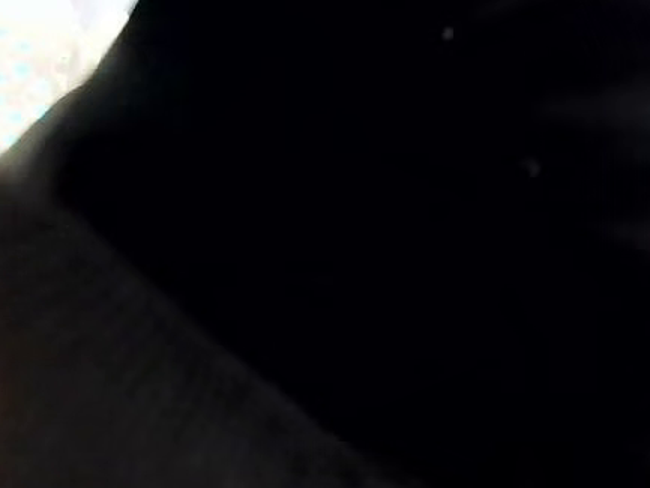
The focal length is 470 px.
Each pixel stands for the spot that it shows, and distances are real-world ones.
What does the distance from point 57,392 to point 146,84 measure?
0.05 metres

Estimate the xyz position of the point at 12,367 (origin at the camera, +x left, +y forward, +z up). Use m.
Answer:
(0.037, 0.062, -0.015)

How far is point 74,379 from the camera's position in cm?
6.2

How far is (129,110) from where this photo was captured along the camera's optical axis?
0.268 ft

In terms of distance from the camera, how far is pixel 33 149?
0.257 feet

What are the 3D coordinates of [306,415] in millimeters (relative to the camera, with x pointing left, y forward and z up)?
(2, 64, -23)

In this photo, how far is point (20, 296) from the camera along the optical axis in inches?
2.65

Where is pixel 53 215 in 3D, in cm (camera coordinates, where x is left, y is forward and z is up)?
(3.9, 7.5, 0.4)

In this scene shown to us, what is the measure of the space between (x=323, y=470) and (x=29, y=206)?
56 mm

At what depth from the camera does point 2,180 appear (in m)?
0.07

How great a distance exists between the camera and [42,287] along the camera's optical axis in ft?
0.23

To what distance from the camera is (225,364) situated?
0.218 feet

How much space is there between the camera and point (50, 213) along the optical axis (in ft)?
0.24

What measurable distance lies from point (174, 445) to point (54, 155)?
0.05m

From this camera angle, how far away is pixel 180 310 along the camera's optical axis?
71 millimetres

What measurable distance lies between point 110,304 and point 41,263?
0.43 inches
